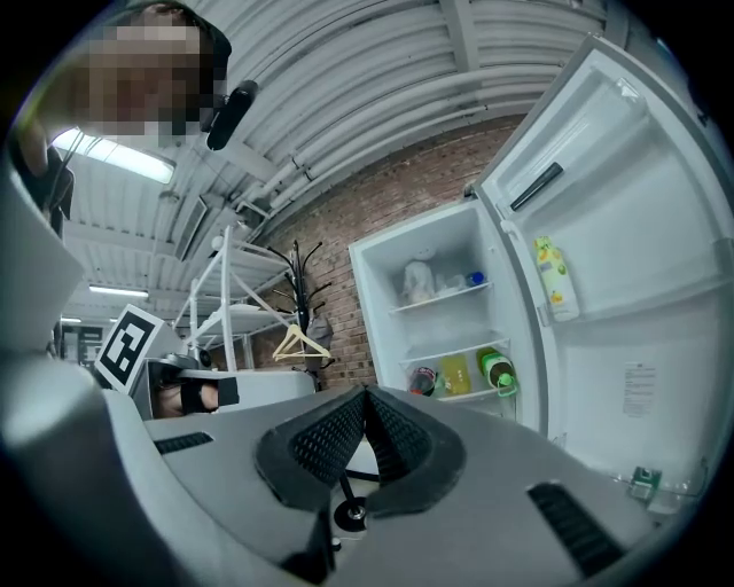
estimated depth of the shelf near (x=465, y=393):
554 mm.
estimated depth of pixel (x=440, y=253):
737 mm.
estimated depth of pixel (x=483, y=247):
523 mm.
estimated depth of pixel (x=349, y=237):
1288 mm.
estimated depth of pixel (x=471, y=398):
527 mm.
estimated depth of pixel (x=311, y=338):
779 mm.
depth reading for pixel (x=223, y=197):
1398 mm.
measured depth of pixel (x=353, y=190):
1336 mm.
